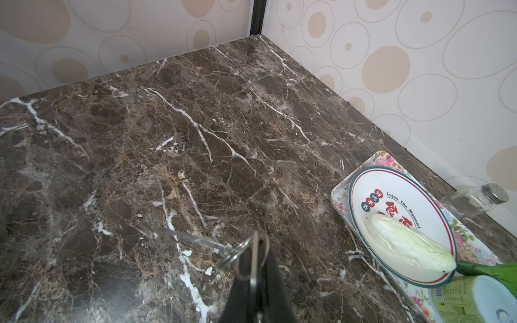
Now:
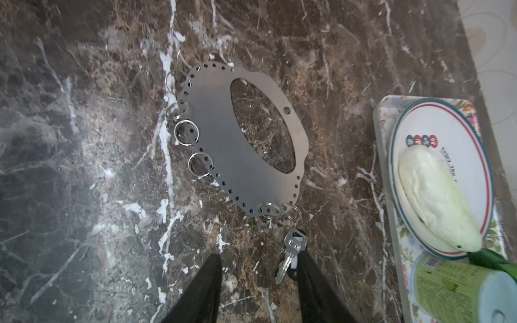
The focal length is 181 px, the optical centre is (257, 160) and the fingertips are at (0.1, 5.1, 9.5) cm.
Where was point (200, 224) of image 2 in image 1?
out of view
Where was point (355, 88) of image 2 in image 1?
[310, 195]
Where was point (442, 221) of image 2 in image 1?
[420, 262]
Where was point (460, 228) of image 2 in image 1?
[433, 260]
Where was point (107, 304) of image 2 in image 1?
out of view
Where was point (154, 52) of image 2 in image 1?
[175, 278]
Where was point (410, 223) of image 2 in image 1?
[403, 274]
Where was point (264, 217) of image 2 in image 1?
out of view
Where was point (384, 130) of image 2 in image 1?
[345, 210]
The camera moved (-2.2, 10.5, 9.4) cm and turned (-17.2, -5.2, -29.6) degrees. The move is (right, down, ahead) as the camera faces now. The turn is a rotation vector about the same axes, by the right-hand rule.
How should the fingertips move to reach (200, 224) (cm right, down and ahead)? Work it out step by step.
Same point in image 1: out of view, so can't triangulate
Estimated depth ≈ 17.3 cm
Right of the camera ≈ -5.5 cm
Down from the camera ≈ 5.7 cm
From the fingertips = (right, down, depth) - fingertips = (-5.5, 5.7, 17.3) - (0.1, 5.1, 9.5) = (-5.6, 0.6, 7.8) cm
Would closing now pinch that exact spot? no
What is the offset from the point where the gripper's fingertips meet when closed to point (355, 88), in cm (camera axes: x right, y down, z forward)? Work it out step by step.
Same point in image 1: (310, 195)
Lens distortion: small, but non-square pixels can throw off triangulation
Estimated depth ≈ 24.9 cm
Right of the camera ≈ 13.4 cm
Down from the camera ≈ -9.3 cm
From the fingertips = (right, down, depth) - fingertips = (13.4, -9.3, 24.9) - (0.1, 5.1, 9.5) = (13.3, -14.4, 15.4) cm
Would closing now pinch that exact spot? no
